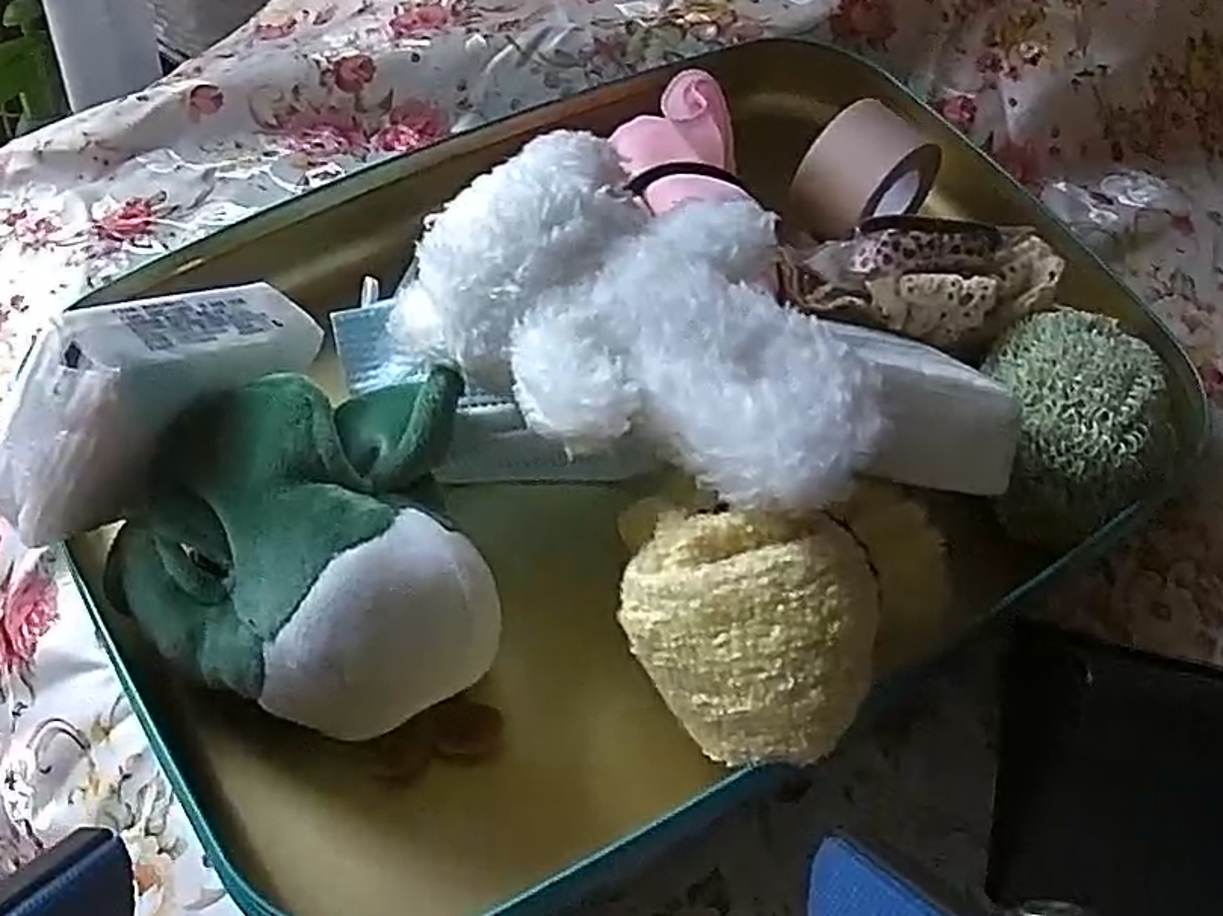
Would it be wrong to deny that the pink soft toy is to the right of the squeeze bottle near column 89, row 5, from the camera's perspective? -> yes
To group a napkin with the green knitted ball, which side of the photo, right or left, should it be placed on? -> right
Which side, right or left, should the arm veer to avoid clipping the white packet near column 120, row 383? -> right
Seen from the camera, does reaching the squeeze bottle near column 89, row 5 from its right put the hand between the white fluffy plush and the squeeze bottle near column 89, row 5? -> yes
If this image loads line by line from the bottom up, which of the yellow knitted roll near column 747, row 625 or the white packet near column 120, row 383 appears on screen first? -> the yellow knitted roll
Which would a lidar pulse from the camera bounce back from later: the yellow knitted roll near column 747, row 625 or the squeeze bottle near column 89, row 5? -> the squeeze bottle
